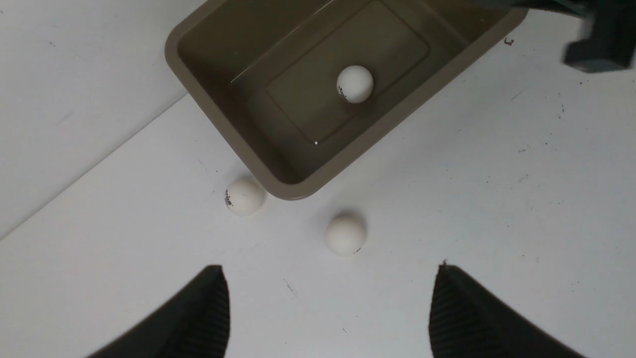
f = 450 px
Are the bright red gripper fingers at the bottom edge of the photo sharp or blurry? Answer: They're blurry, but dark rather than red.
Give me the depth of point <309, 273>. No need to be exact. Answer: Approximately 466 mm.
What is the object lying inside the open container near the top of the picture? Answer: It is a small white ball.
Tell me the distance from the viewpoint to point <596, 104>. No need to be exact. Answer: It's roughly 466 mm from the lens.
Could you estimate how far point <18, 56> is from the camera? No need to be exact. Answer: It's roughly 368 mm from the lens.
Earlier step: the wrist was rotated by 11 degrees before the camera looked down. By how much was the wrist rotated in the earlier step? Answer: 11 degrees
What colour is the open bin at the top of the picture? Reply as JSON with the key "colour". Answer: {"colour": "brown"}
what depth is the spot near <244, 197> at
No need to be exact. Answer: Approximately 459 mm.
